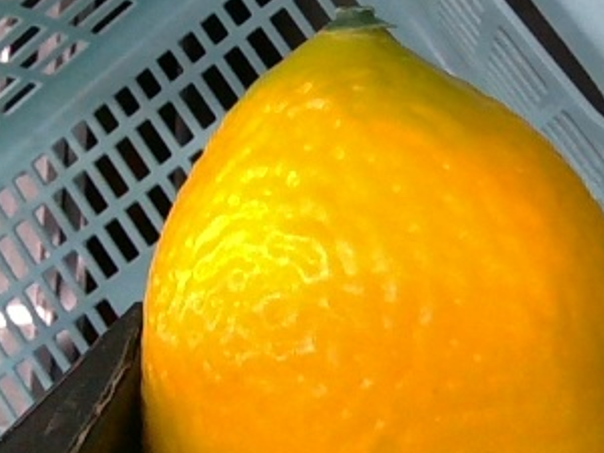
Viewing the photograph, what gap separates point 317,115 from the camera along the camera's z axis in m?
0.081

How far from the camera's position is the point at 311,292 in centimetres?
7.4

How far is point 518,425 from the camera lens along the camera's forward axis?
0.071 meters

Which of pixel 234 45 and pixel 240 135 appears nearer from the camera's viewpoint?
pixel 240 135

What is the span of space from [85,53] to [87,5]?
0.037 m

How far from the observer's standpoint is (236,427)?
0.075 meters

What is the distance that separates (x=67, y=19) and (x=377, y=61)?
27.9 cm

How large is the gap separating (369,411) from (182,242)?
0.091ft

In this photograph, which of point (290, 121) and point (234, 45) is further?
point (234, 45)

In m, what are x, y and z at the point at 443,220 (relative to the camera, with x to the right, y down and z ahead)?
(0.013, -0.001, 0.074)

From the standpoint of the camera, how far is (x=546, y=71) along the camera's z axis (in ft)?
0.640

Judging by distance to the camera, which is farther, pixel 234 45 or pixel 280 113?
pixel 234 45

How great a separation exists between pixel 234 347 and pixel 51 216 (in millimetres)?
342

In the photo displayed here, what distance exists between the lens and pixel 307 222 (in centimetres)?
7.6

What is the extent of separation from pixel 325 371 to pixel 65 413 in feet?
0.080

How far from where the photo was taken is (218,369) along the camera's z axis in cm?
7.7

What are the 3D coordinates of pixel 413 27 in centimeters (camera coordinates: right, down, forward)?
(4.9, -8.7, 34.3)

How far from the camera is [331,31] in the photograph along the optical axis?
93 millimetres

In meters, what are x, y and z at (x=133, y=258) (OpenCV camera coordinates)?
(-0.081, 0.015, 0.393)

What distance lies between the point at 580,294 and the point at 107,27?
0.320 meters

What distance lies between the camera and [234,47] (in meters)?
0.368
